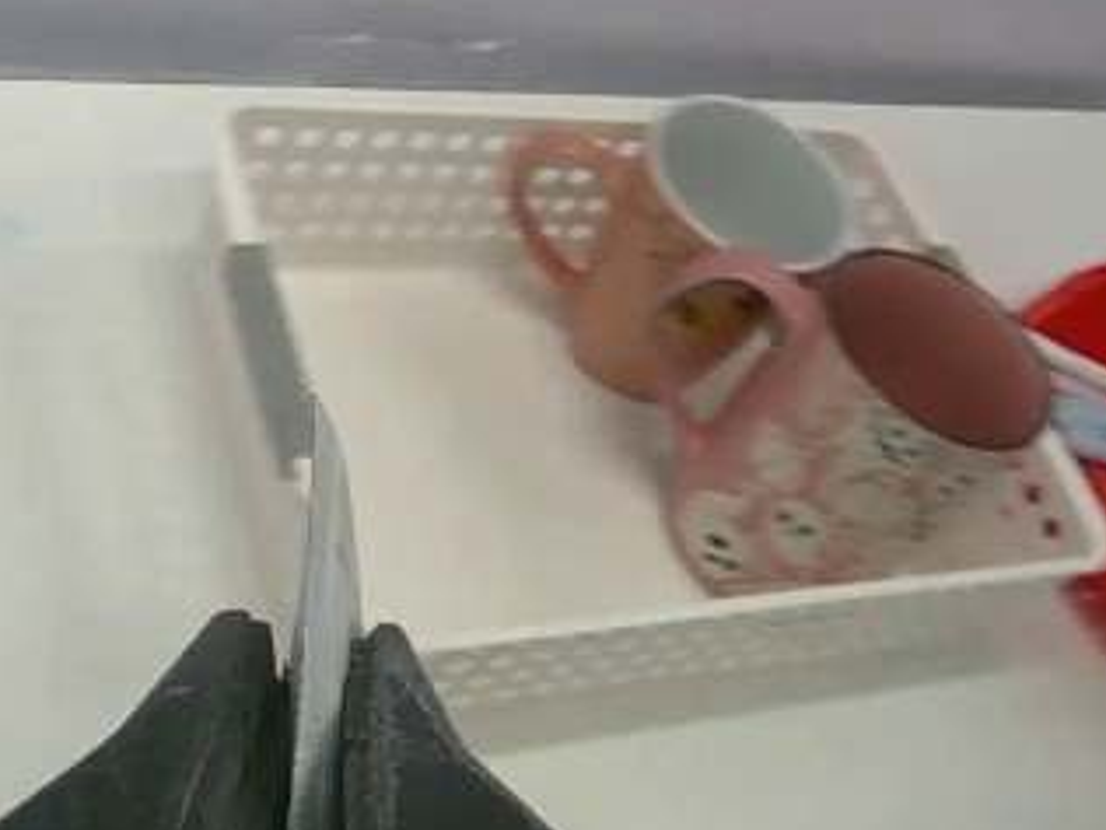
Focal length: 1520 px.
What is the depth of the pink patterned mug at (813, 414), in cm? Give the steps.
Actual size ~ 12.4 cm
Edge pixels: (676, 425), (1049, 396)
Size in pixels = sqrt((1049 - 676)**2 + (425 - 396)**2) = 374 px
Distance from the camera = focal length * actual size / size in pixels = 1520 * 12.4 / 374 = 50.4 cm
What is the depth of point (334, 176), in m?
0.550
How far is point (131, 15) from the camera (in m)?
0.622
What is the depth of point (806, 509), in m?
0.512
